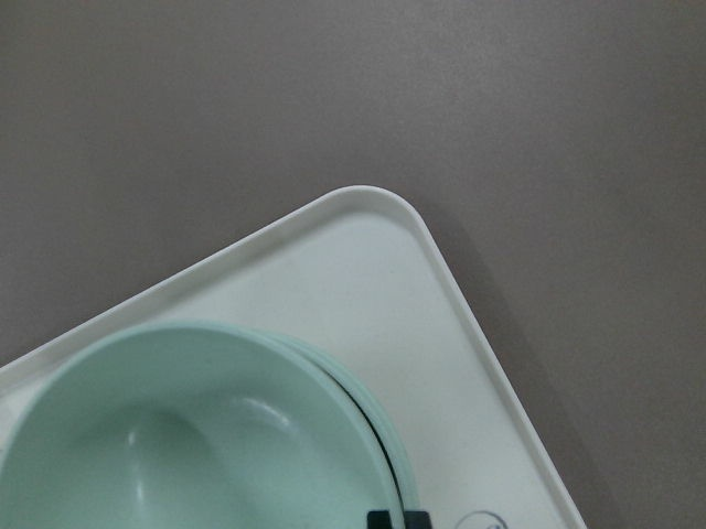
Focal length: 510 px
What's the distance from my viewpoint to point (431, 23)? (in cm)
26.0 cm.

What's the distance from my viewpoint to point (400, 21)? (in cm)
26.3 cm.

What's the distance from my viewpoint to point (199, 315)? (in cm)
26.1 cm.

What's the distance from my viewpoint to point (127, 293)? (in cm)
27.1 cm.

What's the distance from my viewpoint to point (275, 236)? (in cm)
25.2 cm.

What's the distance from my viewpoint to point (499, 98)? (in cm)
24.9 cm.

